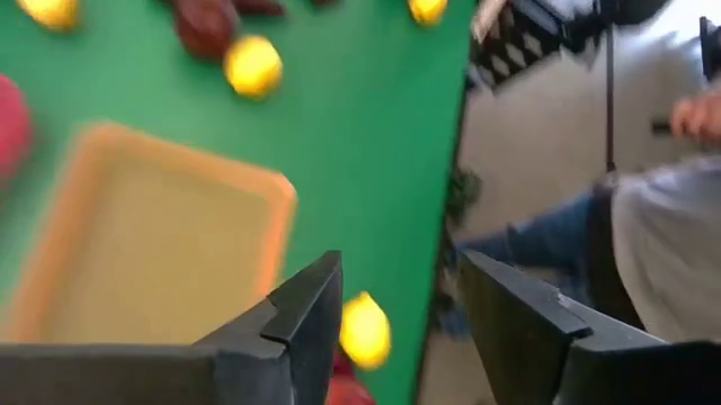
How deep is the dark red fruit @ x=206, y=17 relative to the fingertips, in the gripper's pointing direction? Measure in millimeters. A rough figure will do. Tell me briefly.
The dark red fruit @ x=206, y=17 is 311 millimetres ahead.
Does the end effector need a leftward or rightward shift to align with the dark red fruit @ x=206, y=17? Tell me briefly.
Left.
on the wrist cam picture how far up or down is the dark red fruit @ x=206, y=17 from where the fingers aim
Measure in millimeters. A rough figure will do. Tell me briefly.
Go 110 millimetres up.
